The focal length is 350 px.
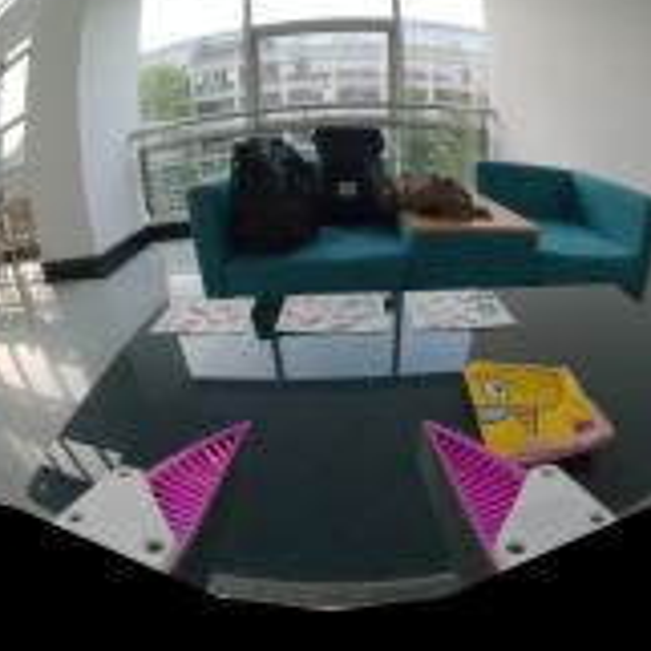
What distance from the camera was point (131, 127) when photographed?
2509 millimetres

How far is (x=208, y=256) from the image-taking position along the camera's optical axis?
1.090m

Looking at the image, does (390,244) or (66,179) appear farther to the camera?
(66,179)

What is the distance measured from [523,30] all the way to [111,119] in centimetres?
332.7

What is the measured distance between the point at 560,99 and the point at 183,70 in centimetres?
311.9

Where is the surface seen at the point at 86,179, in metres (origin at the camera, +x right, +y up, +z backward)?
(-1.865, 1.066, -2.094)

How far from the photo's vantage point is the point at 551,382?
429mm

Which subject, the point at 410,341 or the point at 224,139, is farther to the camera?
the point at 224,139

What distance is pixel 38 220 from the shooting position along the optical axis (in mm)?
2201

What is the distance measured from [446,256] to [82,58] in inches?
116.37

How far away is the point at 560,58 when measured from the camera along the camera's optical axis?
4.014 feet

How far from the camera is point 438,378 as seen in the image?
51.6 centimetres

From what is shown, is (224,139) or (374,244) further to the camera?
(224,139)

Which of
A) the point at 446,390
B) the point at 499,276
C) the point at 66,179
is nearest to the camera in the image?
the point at 446,390

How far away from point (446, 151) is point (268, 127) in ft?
5.215

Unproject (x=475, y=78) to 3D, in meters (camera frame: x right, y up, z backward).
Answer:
(1.323, 2.131, -2.334)

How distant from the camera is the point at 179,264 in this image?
2.472 m

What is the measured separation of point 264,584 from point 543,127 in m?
2.516

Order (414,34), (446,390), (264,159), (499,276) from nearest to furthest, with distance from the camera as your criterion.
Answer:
1. (446,390)
2. (264,159)
3. (499,276)
4. (414,34)

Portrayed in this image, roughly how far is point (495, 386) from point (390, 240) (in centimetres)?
84.4

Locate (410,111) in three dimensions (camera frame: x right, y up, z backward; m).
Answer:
(0.728, 1.817, -2.565)

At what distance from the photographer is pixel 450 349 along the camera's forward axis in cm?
57.6

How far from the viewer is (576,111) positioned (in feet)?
4.216
